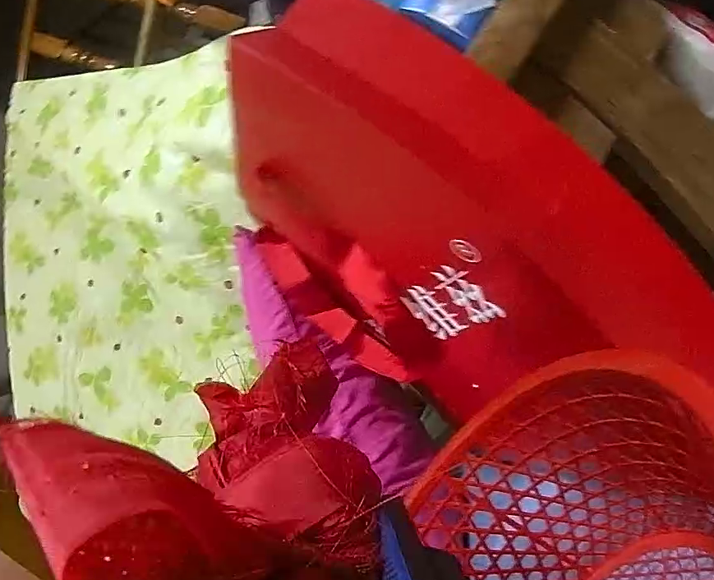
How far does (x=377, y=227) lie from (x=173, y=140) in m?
0.595

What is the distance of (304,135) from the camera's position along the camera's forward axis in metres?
0.227

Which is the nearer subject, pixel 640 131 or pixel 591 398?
pixel 591 398

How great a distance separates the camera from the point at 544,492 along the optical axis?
266 millimetres

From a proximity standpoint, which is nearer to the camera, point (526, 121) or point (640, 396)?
point (640, 396)

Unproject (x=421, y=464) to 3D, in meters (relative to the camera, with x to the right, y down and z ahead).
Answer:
(0.062, 0.156, 0.438)

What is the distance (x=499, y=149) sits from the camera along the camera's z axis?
8.27 inches

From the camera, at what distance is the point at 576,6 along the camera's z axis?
0.399 metres

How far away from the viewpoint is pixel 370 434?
0.422 m

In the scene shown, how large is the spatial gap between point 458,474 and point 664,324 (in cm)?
14.1

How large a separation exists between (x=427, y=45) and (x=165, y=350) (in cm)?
110.0

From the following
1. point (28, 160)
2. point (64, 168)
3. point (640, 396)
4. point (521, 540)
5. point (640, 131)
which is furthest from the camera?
point (28, 160)

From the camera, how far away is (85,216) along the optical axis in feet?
3.886

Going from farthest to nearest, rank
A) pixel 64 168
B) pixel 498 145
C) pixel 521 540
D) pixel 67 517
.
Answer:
1. pixel 64 168
2. pixel 521 540
3. pixel 498 145
4. pixel 67 517

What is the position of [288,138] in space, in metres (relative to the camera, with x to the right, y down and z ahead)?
(-0.031, -0.075, 0.238)

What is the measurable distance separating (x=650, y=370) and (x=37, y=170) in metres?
1.490

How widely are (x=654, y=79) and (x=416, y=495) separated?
0.442 m

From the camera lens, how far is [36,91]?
3.752 feet

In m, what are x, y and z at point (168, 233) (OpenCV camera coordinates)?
(-0.336, -0.109, 0.871)

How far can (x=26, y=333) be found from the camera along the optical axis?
3.952 feet

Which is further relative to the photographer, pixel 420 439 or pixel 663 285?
pixel 420 439

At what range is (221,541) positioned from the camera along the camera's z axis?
7.3 cm

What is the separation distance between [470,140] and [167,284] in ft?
3.549
